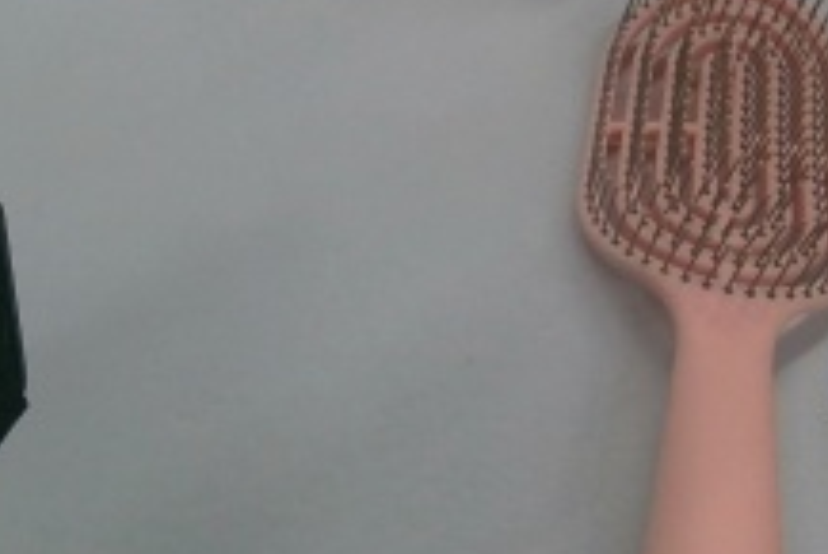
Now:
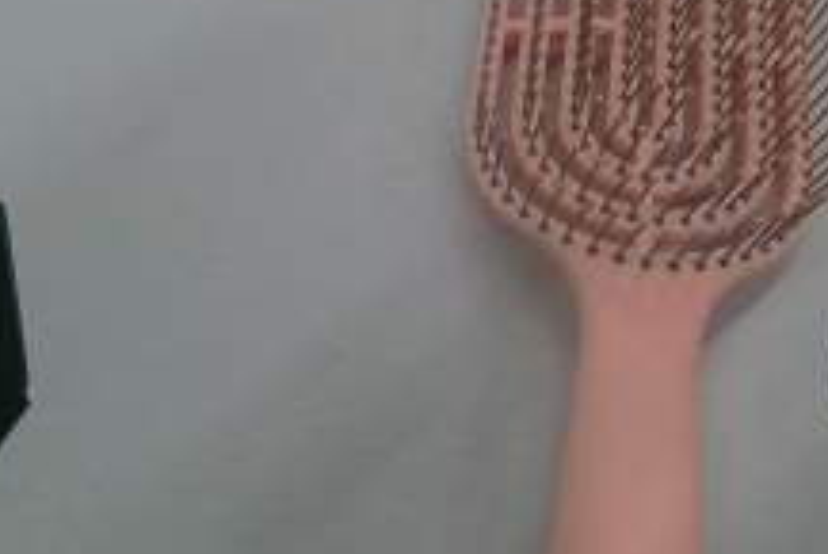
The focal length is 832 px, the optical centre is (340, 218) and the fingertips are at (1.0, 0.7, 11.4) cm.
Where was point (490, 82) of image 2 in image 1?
[598, 164]
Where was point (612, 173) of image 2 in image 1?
[697, 228]
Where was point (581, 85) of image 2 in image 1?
[672, 169]
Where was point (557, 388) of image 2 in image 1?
[654, 395]
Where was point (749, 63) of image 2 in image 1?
[805, 163]
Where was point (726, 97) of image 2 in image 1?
[787, 183]
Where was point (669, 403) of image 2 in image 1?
[751, 395]
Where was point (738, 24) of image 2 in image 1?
[794, 135]
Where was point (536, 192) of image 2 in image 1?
[637, 239]
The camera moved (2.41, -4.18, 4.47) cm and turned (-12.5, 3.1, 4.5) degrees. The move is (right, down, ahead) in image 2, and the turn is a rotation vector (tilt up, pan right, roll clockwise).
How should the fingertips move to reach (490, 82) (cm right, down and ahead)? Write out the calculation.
Same point in image 1: (598, 164)
Lens distortion: small
With the camera's turn undone = (598, 164) rotated by (12.5, -3.1, -4.5) degrees = (546, -41)
Parallax in y = -41 − 82 = -123 px
Pixels from centre = -41 − 218 = -259 px
Depth = (focal length × move down − pixels from centre × move ahead) / parallax = (832 × (-4.18) − (-259) × 4.47) / (-123) = (-3477.76 − (-1157.73)) / (-123) = -2320.03 / (-123) = 18.9 cm
Right of the camera = (x − centre x) × depth / focal length = (490 − 340) × 18.9 / 832 = 3.4 cm
Down from the camera = (y − centre y) × depth / focal length = (82 − 218) × 18.9 / 832 = -3.1 cm
Offset = (right, down, depth) − fingertips = (3.4, -3.1, 18.9) − (1.0, 0.7, 11.4) = (2.4, -3.8, 7.5) cm
Is that point where the fingertips would close? no
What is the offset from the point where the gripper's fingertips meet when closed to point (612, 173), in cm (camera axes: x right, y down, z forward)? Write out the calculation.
Same point in image 1: (697, 228)
Lens distortion: small
With the camera's turn undone = (697, 228) rotated by (12.5, -3.1, -4.5) degrees = (645, 19)
Parallax in y = 19 − 173 = -154 px
Pixels from centre = 19 − 218 = -199 px
Depth = (focal length × move down − pixels from centre × move ahead) / parallax = (832 × (-4.18) − (-199) × 4.47) / (-154) = (-3477.76 − (-889.53)) / (-154) = -2588.23 / (-154) = 16.8 cm
Right of the camera = (x − centre x) × depth / focal length = (612 − 340) × 16.8 / 832 = 5.5 cm
Down from the camera = (y − centre y) × depth / focal length = (173 − 218) × 16.8 / 832 = -0.9 cm
Offset = (right, down, depth) − fingertips = (5.5, -0.9, 16.8) − (1.0, 0.7, 11.4) = (4.5, -1.6, 5.4) cm
Is that point where the fingertips would close? no
